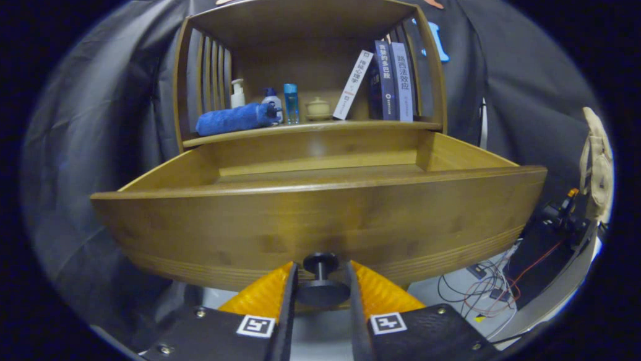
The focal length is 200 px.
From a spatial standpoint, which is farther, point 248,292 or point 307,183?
point 307,183

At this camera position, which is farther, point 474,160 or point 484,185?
point 474,160

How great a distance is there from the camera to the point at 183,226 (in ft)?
0.460

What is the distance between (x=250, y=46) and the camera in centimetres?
54.7

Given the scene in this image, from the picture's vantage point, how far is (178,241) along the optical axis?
0.148m

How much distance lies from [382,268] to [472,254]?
0.384 feet

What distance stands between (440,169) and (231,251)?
394 millimetres

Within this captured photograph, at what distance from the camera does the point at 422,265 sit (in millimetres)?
165

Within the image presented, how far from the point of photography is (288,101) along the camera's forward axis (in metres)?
0.571

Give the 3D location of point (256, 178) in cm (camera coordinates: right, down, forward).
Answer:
(-14.5, -0.6, 44.5)

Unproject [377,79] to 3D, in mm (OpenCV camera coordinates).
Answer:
(153, -315, 470)

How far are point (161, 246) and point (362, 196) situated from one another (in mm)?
206

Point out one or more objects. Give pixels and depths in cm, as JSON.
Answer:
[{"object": "drawer", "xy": [317, 218], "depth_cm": 13.7}]

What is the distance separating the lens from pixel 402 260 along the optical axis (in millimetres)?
159

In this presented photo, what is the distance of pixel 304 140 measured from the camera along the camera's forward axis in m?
0.440

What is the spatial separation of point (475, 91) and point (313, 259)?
46.31 inches

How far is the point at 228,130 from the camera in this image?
390 millimetres

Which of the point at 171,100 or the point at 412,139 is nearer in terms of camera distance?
the point at 412,139
